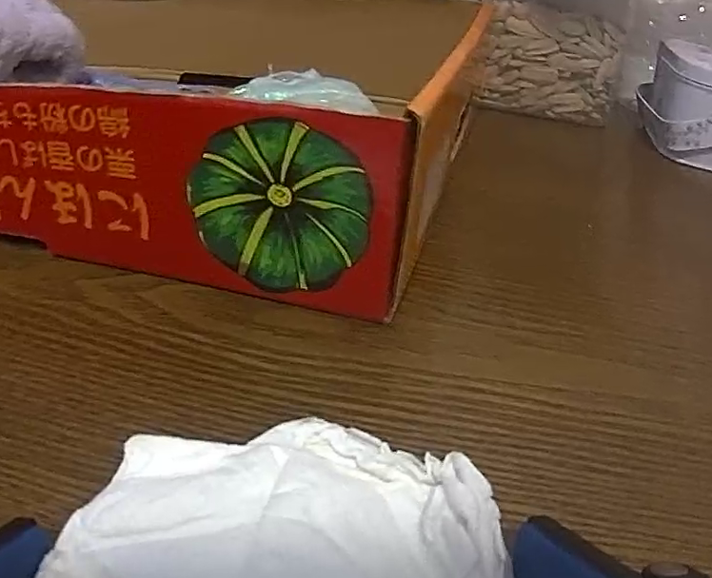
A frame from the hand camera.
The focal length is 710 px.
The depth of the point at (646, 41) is 41.3 cm.
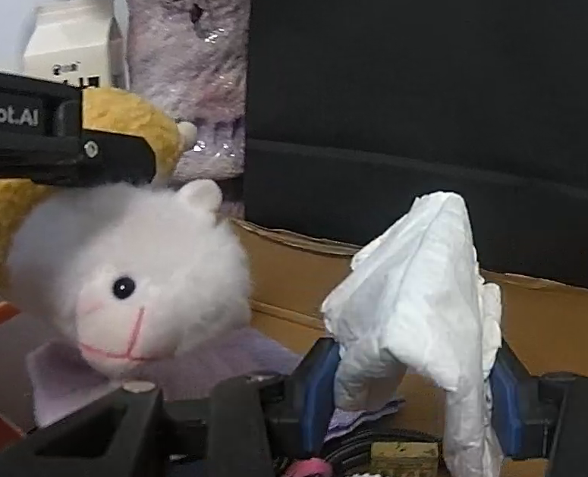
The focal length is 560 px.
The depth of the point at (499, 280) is 30.4 cm.
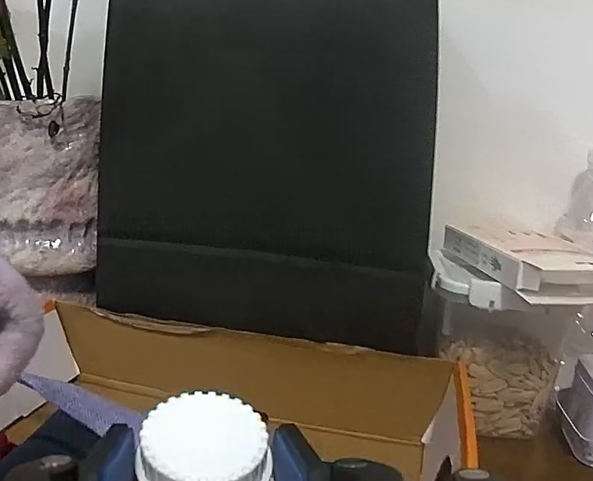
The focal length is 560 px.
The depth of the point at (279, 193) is 39.3 cm.
